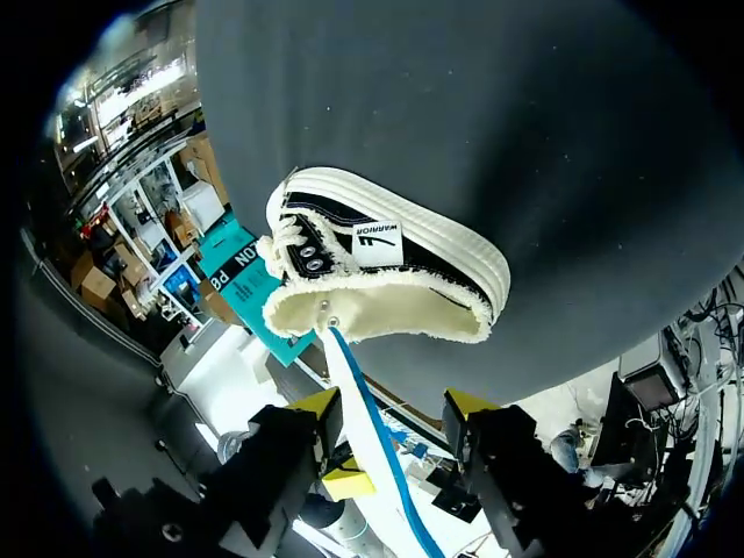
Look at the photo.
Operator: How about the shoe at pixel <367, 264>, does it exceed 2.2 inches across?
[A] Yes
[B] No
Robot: [A] Yes
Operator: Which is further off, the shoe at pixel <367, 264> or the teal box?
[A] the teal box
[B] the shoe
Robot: [A] the teal box
